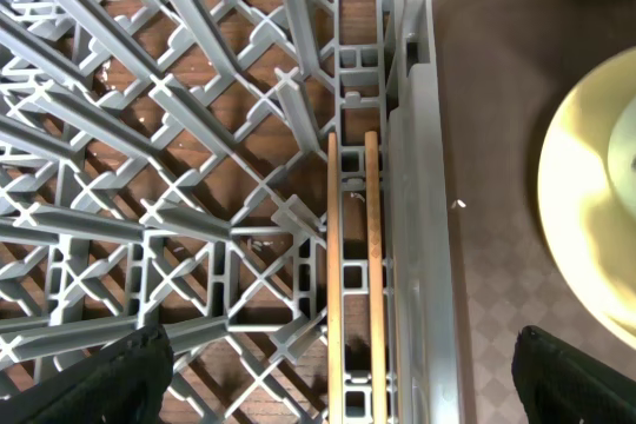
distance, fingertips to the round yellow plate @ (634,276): 21.0cm
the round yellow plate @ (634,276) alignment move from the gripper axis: right: 17.1cm and down: 5.6cm
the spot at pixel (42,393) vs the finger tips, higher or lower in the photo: lower
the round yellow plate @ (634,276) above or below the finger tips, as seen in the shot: above
